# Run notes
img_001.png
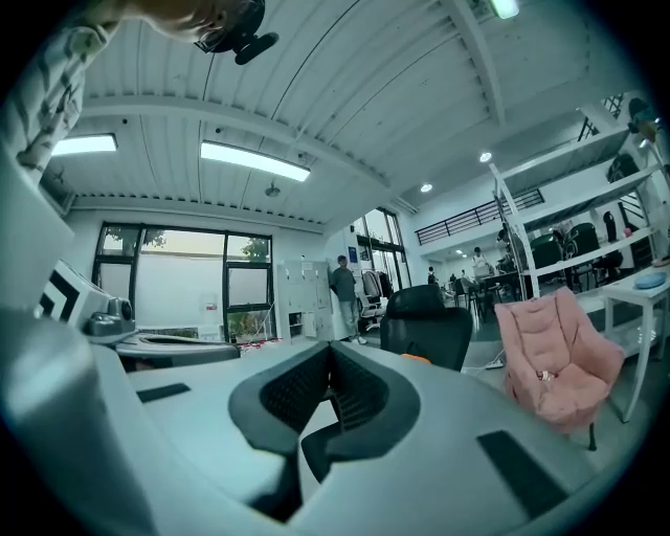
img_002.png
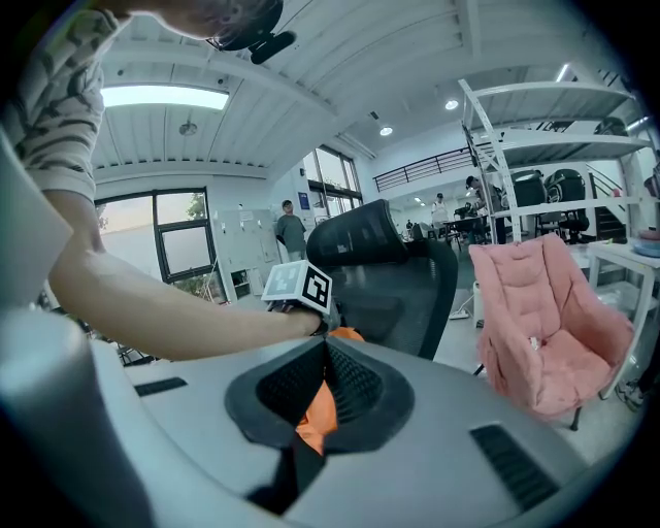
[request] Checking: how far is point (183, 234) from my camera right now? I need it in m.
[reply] I'd estimate 2.11 meters.
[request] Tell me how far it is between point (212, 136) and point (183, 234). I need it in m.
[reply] About 1.66 meters.
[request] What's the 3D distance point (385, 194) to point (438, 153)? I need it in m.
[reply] I get 2.32 meters.
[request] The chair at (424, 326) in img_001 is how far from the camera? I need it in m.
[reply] Approximately 0.70 meters.
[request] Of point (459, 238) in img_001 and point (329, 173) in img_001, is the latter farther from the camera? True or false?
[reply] false
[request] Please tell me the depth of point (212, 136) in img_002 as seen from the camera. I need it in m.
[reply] About 1.54 meters from the camera.
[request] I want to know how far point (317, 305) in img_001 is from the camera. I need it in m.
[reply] It's 2.84 meters away.
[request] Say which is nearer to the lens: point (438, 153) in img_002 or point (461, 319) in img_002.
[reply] Closer: point (461, 319) in img_002
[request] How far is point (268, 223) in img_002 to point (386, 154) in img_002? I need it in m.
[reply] 4.94 meters
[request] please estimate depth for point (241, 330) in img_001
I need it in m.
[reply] Somewhere near 2.67 meters.
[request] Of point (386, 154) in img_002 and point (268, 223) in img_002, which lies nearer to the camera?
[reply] Point (268, 223) in img_002, I think.
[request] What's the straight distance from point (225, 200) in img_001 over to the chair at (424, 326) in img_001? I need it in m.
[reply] Close to 3.23 meters.
